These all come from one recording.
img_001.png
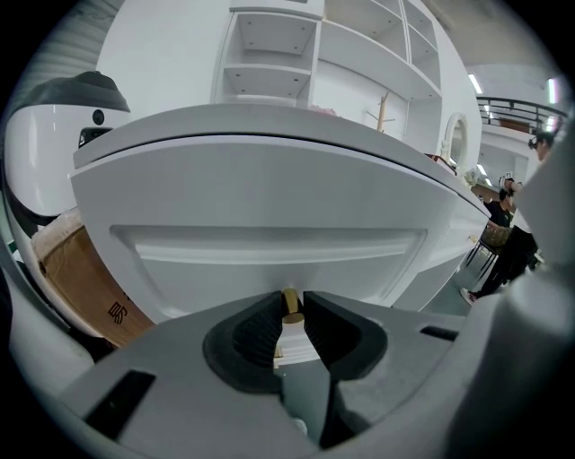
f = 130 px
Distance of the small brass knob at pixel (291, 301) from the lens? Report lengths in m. Roughly 0.098 m
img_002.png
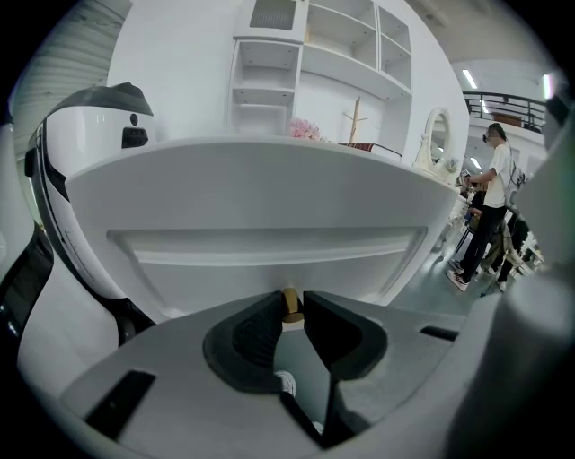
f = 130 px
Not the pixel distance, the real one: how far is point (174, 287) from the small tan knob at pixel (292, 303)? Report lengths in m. Roughly 0.102 m
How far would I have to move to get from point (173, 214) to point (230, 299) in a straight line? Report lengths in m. Roughly 0.080 m
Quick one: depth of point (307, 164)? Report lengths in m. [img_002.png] Roughly 0.067 m
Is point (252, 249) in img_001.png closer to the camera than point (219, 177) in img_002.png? Nope
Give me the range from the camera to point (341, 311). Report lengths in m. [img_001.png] Roughly 0.063 m
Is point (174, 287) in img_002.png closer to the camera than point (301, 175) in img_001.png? Nope
